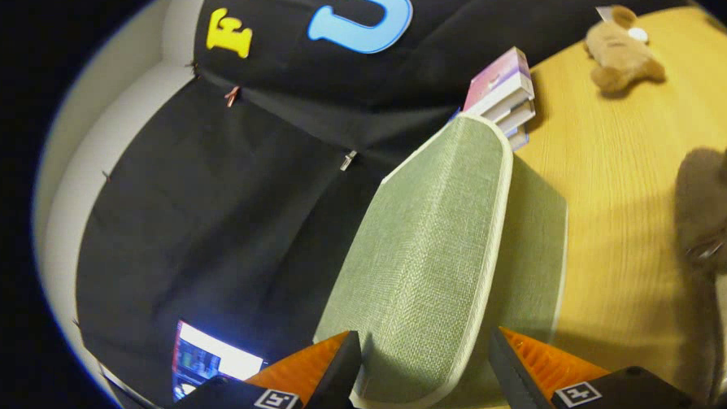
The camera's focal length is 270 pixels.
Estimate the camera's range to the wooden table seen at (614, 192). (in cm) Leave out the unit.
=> 19.2
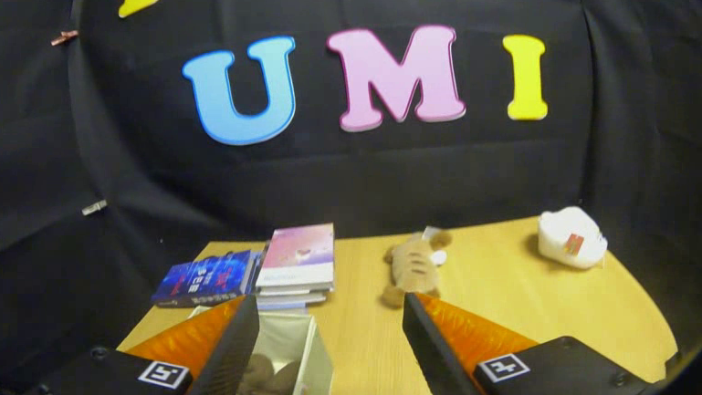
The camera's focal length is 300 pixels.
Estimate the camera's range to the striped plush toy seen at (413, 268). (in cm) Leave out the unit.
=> 58.1
